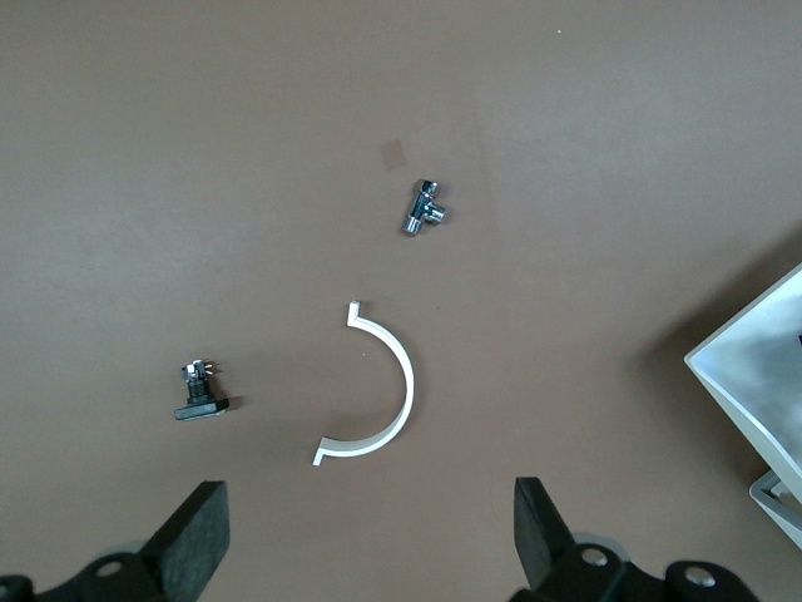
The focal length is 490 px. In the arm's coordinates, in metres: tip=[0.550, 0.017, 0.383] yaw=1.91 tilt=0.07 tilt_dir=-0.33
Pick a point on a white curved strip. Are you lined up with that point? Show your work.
White curved strip: pixel (332, 448)
Going straight down, the gripper lands at: (410, 314)
Error right in the image ≈ -0.090 m
Error up in the image ≈ -0.151 m
Image right, in the arm's axes = (cos(yaw), sin(yaw)) = (cos(1.91), sin(1.91)) = (-0.333, 0.943)
Image up, in the arm's axes = (-sin(yaw), cos(yaw)) = (-0.943, -0.333)
Move = error right × image right + error up × image up = -0.090 × (-0.333, 0.943) + (-0.151) × (-0.943, -0.333) = (0.172, -0.035) m
Goal = tip + move = (0.550, 0.017) + (0.172, -0.035) = (0.722, -0.018) m
Length of the move = √(0.172² + (-0.035)²) = 0.176 m
Lined up (within 0.02 m)? 0.176 ≥ 0.02, so no
